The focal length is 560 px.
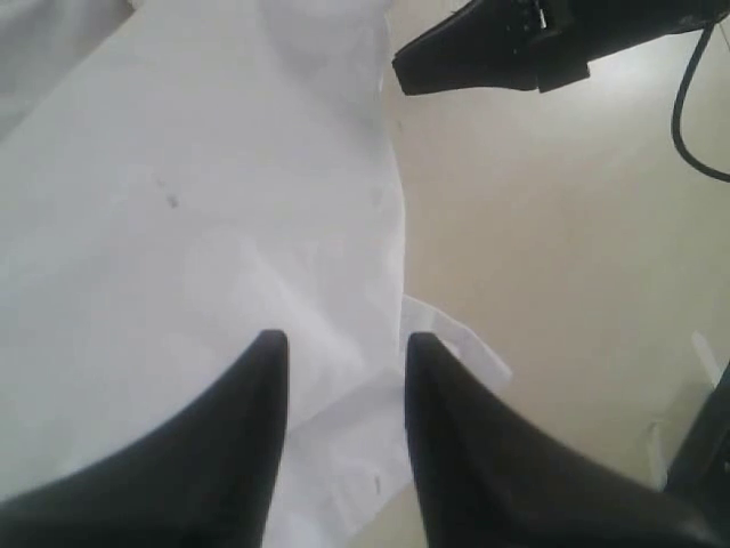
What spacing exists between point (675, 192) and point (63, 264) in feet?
1.566

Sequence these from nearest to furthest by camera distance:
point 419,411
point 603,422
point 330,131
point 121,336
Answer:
point 419,411 → point 121,336 → point 330,131 → point 603,422

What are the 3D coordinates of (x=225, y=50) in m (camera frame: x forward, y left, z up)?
(0.286, 0.070, 0.100)

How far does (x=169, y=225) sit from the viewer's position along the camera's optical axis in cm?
26.1

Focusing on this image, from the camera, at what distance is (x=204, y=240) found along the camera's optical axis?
0.881 ft

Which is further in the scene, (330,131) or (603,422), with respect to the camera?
(603,422)

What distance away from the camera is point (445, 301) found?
341 mm

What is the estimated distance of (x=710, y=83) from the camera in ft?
1.829

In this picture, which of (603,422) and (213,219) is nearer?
(213,219)

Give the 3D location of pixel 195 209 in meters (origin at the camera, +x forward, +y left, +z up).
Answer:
(0.268, 0.080, 0.019)

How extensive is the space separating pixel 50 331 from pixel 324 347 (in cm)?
12.2

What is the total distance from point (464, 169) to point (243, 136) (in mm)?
150

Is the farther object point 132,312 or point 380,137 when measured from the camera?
point 380,137

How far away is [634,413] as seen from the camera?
420 mm

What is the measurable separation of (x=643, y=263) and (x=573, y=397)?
0.454 ft

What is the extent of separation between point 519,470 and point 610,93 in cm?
46.8

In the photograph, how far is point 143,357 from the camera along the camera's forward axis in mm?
247

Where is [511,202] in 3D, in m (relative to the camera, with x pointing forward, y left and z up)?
(0.385, -0.102, 0.031)

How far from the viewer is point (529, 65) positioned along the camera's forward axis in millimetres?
246

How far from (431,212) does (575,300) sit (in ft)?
0.451

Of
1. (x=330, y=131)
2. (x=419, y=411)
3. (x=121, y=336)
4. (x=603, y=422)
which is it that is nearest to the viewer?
(x=419, y=411)

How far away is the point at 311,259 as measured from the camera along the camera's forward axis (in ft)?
0.976

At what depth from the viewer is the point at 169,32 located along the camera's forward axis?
0.894 ft
